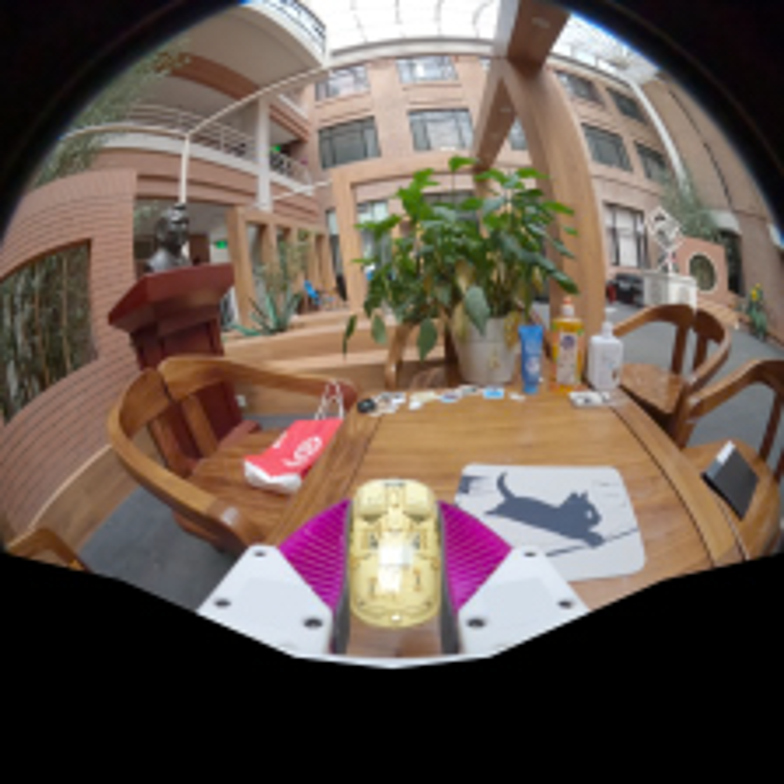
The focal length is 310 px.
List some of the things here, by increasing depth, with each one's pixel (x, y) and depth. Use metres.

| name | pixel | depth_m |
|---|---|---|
| cat print placemat | [586, 519] | 0.303 |
| wooden chair | [211, 498] | 0.440 |
| white pump bottle | [603, 351] | 0.587 |
| orange liquid bottle | [568, 330] | 0.588 |
| blue tube | [530, 337] | 0.617 |
| red and white bag | [288, 463] | 0.738 |
| dark bust statue | [173, 232] | 1.071 |
| red wooden pedestal | [173, 313] | 1.166 |

